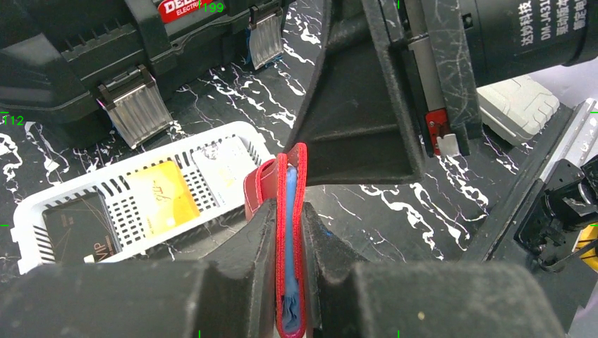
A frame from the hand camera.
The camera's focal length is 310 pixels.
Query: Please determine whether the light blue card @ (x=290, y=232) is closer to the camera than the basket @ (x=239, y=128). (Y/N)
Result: Y
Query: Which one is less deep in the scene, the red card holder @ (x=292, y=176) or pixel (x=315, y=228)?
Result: Pretty sure it's pixel (x=315, y=228).
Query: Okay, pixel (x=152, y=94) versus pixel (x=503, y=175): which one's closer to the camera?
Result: Pixel (x=152, y=94), by the look of it.
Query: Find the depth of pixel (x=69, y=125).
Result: The depth is 33.7 cm.
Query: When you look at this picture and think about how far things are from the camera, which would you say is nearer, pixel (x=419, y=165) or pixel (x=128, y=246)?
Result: Pixel (x=419, y=165) is closer.
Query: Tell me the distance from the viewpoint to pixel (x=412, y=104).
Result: About 11.9 cm from the camera.
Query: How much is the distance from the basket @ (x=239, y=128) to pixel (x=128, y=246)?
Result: Roughly 19.2 cm.
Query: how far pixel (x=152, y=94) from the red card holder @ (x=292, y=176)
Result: My estimate is 31.3 cm.
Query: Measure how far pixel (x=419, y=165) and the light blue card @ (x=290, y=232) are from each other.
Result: ~5.6 cm
